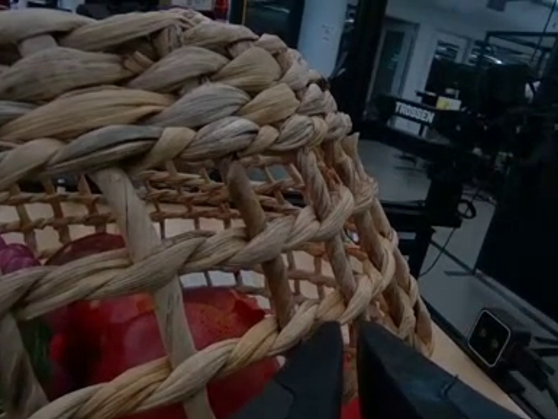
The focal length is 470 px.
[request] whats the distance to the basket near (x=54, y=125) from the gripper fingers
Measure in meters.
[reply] Approx. 0.078 m
